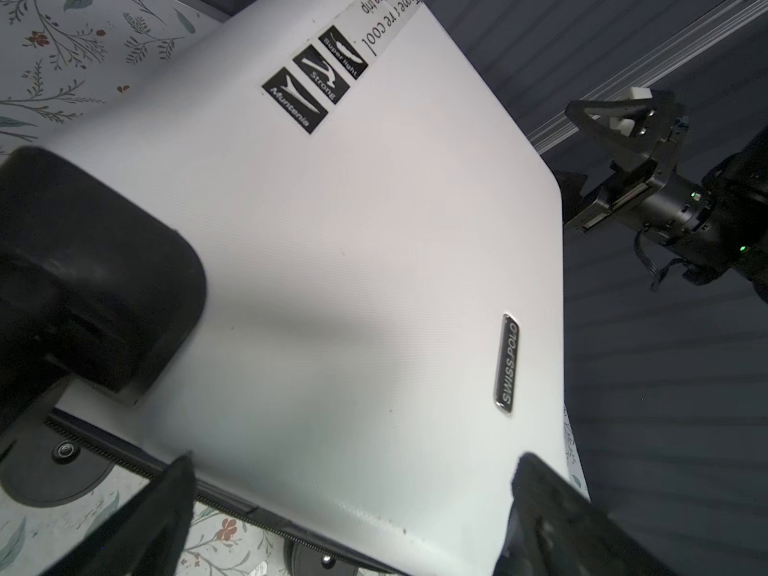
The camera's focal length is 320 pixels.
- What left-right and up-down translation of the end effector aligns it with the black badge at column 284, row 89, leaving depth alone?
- Approximately 0.03 m left and 0.10 m up.
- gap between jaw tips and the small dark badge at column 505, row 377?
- About 0.12 m from the small dark badge at column 505, row 377.
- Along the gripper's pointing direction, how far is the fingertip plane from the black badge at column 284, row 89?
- The black badge at column 284, row 89 is 0.11 m ahead.
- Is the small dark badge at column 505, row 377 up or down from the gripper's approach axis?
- In the tool frame, pointing straight at the small dark badge at column 505, row 377 requires the gripper to move down.
